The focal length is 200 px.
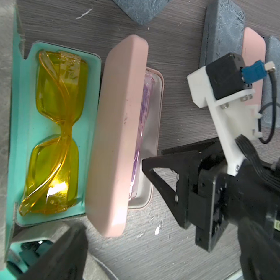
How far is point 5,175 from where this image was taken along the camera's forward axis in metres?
0.13

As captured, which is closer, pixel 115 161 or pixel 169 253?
pixel 115 161

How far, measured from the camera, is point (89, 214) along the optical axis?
0.649 ft

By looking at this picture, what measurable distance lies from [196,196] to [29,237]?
0.14 meters

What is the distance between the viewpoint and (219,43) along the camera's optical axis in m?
0.28

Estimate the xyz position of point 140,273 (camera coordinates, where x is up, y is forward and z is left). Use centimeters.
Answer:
(-15.8, 26.9, -0.3)

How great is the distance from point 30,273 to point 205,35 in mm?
329

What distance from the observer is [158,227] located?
0.28 meters

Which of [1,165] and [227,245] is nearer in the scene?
[1,165]

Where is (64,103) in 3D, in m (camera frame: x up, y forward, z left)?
(0.035, 0.204, 0.073)

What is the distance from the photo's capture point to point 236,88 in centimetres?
15.2

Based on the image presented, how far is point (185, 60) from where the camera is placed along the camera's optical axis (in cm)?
29.0

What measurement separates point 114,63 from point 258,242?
171mm

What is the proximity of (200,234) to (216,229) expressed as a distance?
1.4 cm

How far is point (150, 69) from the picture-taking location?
0.25m

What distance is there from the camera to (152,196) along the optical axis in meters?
0.27

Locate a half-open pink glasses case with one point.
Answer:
(120, 135)

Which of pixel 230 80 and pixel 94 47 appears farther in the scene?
pixel 94 47
